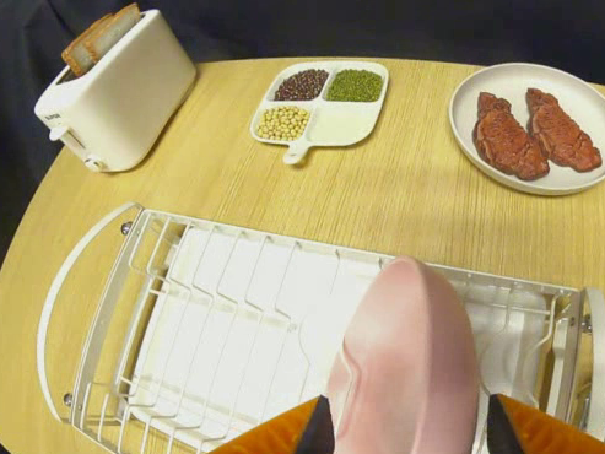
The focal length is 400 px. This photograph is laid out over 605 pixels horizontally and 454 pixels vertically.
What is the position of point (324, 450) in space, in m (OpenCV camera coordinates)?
(0.003, 0.086, 0.117)

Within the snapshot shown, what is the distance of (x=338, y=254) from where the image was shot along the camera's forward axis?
13.58 inches

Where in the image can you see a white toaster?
(118, 92)

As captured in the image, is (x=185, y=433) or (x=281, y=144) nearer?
(x=185, y=433)

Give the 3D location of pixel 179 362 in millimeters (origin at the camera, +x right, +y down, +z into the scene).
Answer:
(-125, 144, 357)

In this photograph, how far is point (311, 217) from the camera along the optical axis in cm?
39.4

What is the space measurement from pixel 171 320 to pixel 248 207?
155mm

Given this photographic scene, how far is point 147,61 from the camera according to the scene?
1.518ft

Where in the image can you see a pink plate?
(400, 410)

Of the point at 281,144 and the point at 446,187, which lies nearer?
the point at 446,187

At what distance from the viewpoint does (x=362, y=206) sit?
382 millimetres

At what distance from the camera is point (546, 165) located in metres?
0.326

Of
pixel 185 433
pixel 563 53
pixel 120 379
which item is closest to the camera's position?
pixel 185 433

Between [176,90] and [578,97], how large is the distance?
0.524 m

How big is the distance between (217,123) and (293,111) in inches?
4.56

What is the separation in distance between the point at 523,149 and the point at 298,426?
0.349 metres

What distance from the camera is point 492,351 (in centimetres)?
27.4

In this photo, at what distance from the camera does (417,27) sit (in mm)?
486

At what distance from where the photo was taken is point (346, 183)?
400mm

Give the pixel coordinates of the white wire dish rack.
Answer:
(161, 335)
